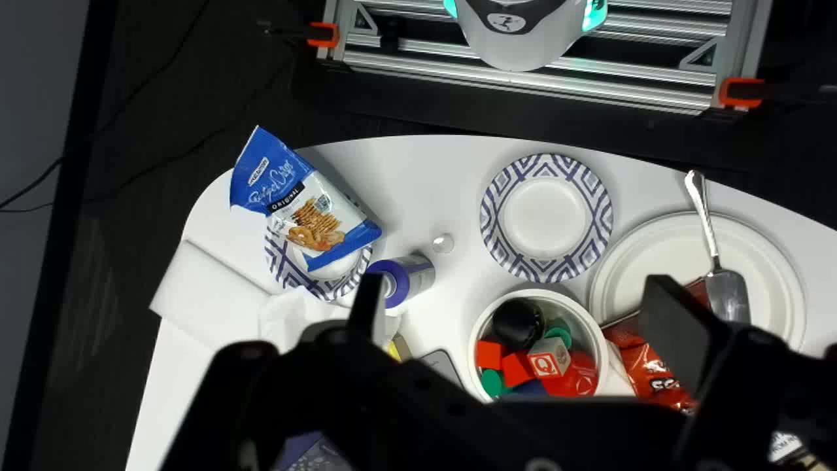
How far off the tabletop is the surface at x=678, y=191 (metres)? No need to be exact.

It's 0.00 metres up.

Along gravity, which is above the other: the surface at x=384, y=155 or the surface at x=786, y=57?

The surface at x=786, y=57 is higher.

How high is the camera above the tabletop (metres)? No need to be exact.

The camera is at 0.61 metres.

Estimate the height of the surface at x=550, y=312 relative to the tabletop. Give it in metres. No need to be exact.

It's 0.04 metres up.

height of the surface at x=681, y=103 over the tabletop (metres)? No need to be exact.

It's 0.04 metres up.

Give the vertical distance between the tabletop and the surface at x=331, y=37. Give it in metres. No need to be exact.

It's 0.04 metres up.

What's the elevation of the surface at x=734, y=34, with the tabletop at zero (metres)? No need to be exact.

Its height is 0.04 metres.

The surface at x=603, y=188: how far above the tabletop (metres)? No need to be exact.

It's 0.03 metres up.

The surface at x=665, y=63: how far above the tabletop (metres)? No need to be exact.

Its height is 0.03 metres.

